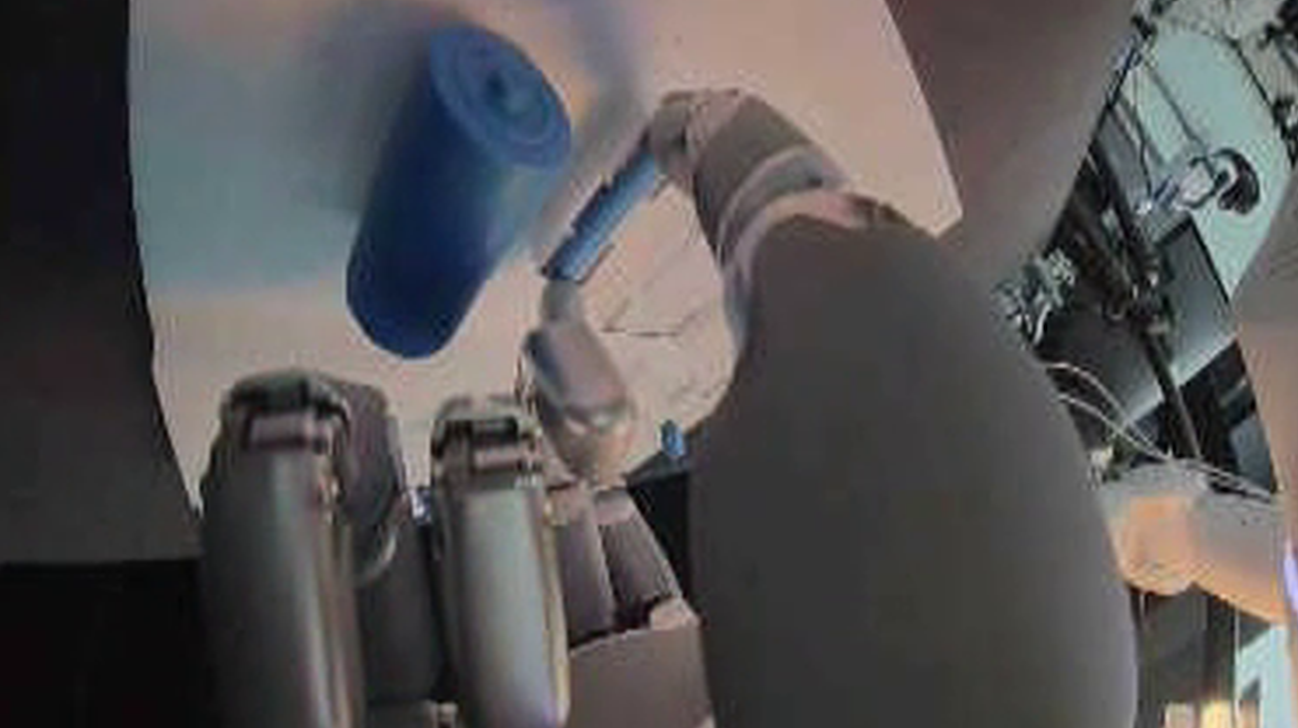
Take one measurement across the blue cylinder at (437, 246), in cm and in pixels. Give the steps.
Actual size ≈ 6.4 cm
Opposite edges: (395, 354), (517, 49)
Apparent size = sqrt((517 - 395)^2 + (354 - 49)^2) = 328 px
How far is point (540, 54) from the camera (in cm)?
9.8
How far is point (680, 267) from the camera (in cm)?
19.3
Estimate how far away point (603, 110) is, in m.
0.12
